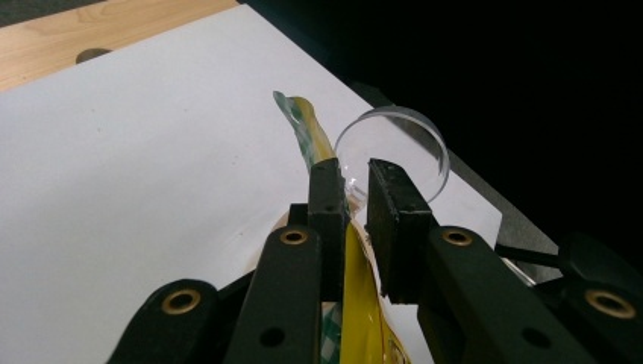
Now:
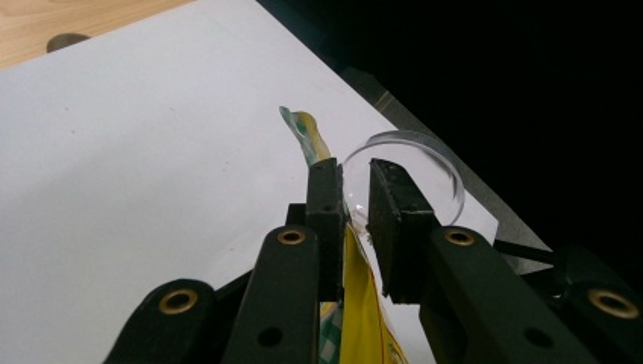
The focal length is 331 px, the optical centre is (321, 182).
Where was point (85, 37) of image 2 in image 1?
[108, 50]
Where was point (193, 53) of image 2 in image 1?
[204, 62]
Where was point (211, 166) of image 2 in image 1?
[222, 160]
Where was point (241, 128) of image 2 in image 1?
[249, 126]
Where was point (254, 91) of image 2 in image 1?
[260, 94]
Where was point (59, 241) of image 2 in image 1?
[87, 224]
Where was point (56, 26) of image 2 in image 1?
[84, 42]
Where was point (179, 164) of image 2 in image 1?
[192, 158]
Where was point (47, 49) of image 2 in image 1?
[76, 61]
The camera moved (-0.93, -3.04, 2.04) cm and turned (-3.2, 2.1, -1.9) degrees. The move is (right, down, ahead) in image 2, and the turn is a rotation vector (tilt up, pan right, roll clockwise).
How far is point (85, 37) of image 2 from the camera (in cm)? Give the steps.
In image 1: (108, 50)
Lens distortion: small
Without the rotation = (108, 50) rotated by (3.2, -2.1, 1.9) degrees = (90, 17)
Shift in y = 17 - 37 = -20 px
Pixels from centre = 17 - 182 = -165 px
Depth = (focal length * move down - pixels from centre * move ahead) / shift = (331 * (-3.04) - (-165) * 2.04) / (-20) = (-1006.24 - (-336.6)) / (-20) = -669.64 / (-20) = 33.5 cm
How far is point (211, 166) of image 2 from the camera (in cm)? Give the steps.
In image 1: (222, 160)
Lens distortion: small
Without the rotation = (222, 160) rotated by (3.2, -2.1, 1.9) degrees = (209, 137)
Shift in y = 137 - 166 = -29 px
Pixels from centre = 137 - 182 = -45 px
Depth = (focal length * move down - pixels from centre * move ahead) / shift = (331 * (-3.04) - (-45) * 2.04) / (-29) = (-1006.24 - (-91.8)) / (-29) = -914.44 / (-29) = 31.5 cm
